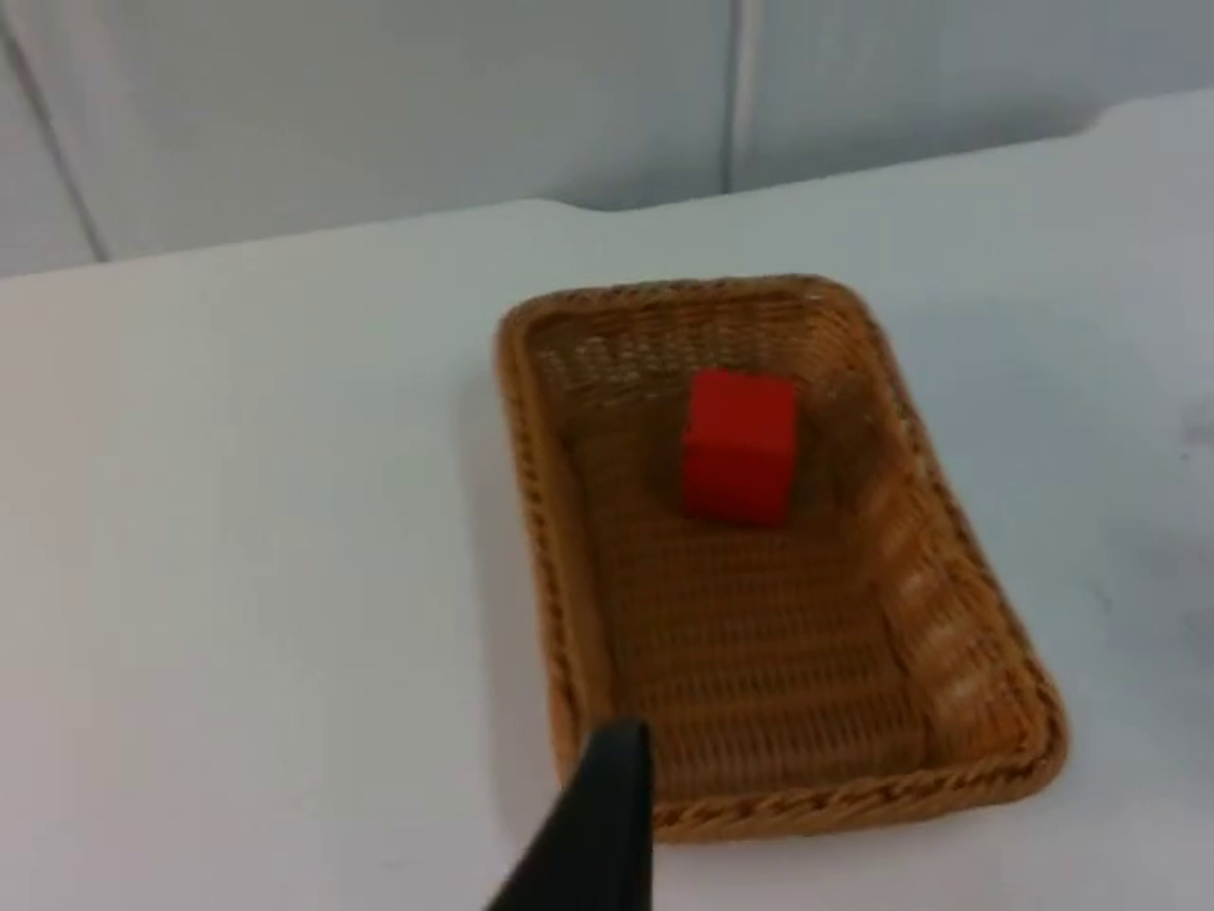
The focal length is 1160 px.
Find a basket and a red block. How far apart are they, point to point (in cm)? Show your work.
Basket: at (831, 669), depth: about 49.8 cm
Red block: at (740, 437), depth: about 51.1 cm
Offset across the image: about 10.6 cm
Depth offset = 51.1 - 49.8 = 1.3 cm
Straight-line distance = sqrt(offset across the image^2 + depth offset^2) = sqrt(10.6^2 + 1.3^2) = 10.7 cm
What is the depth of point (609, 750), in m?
0.138
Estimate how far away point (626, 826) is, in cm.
12.9
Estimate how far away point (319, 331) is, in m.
0.662
